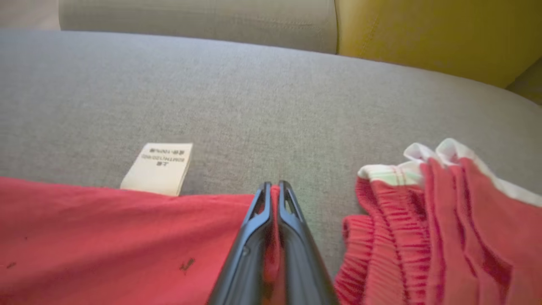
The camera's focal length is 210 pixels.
### How do the elastic waistband @ (407, 245) and point (208, 21) compare, which is closer to the camera?
I'd say the elastic waistband @ (407, 245).

### How do point (95, 68) and point (484, 228) compare, which is closer to the camera?
I'd say point (484, 228).

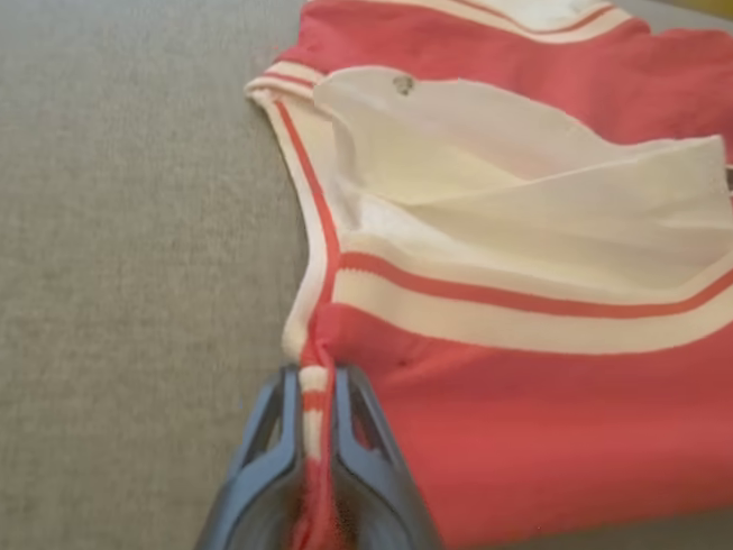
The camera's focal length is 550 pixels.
### How do point (274, 512) and point (75, 454) compare, which is closer to the camera?
I'd say point (274, 512).

### How do point (718, 223) and point (428, 547) compare, which is closer to the camera?
I'd say point (428, 547).

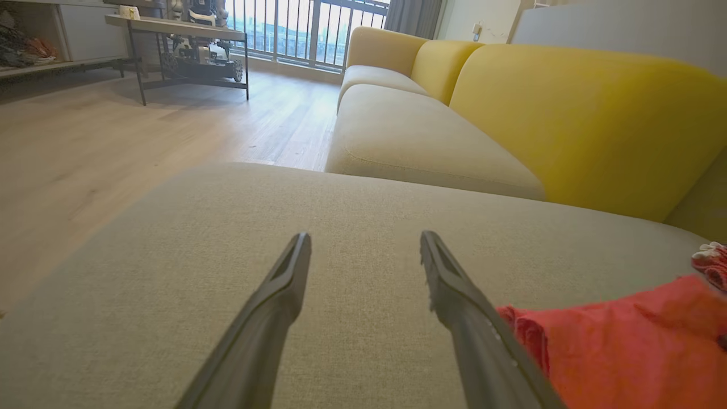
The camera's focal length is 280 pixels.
### How do point (275, 159) and the garment @ (618, 341) compare, which is closer to the camera?
I'd say the garment @ (618, 341).

### How do point (529, 226) and point (372, 317) compare, which is closer to the camera?
I'd say point (372, 317).

